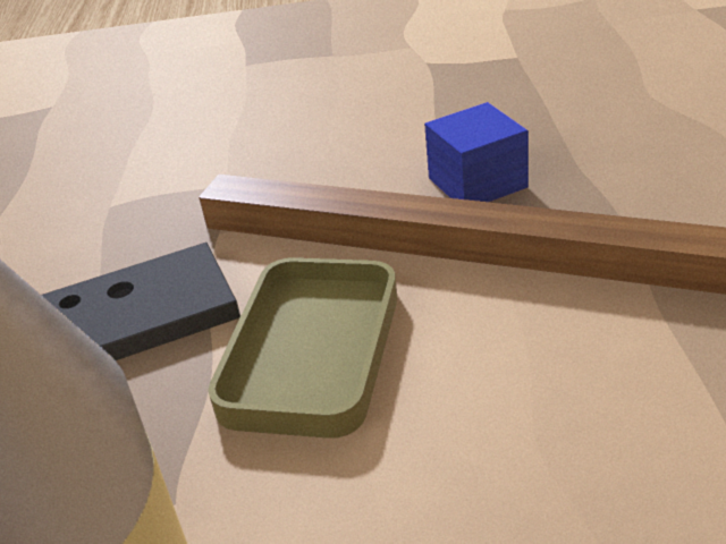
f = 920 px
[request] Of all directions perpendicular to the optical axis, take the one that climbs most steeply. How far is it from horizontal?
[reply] Around 53°
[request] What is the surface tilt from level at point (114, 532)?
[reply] Around 90°
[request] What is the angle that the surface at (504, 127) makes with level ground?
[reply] Around 0°
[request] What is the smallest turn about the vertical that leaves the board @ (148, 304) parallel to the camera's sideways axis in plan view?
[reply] Around 23°
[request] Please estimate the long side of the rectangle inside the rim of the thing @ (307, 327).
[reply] Around 7 centimeters
